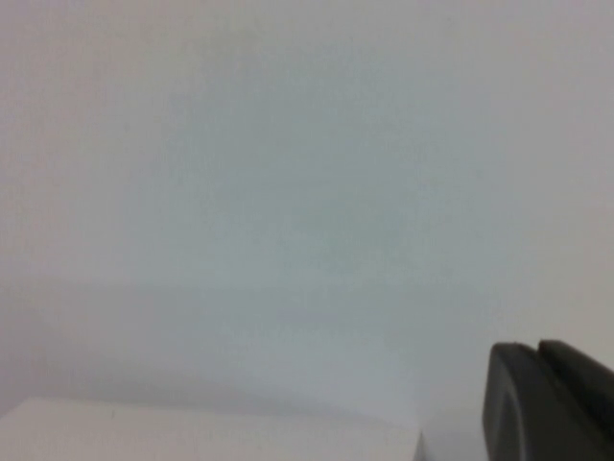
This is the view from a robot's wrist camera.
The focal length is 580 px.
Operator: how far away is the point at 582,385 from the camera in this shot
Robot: 9.2 centimeters
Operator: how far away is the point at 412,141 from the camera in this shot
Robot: 53.1 centimeters
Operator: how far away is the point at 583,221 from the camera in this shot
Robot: 51.0 centimeters
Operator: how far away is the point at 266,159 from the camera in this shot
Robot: 57.4 centimeters
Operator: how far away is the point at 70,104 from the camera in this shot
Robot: 61.4 centimeters
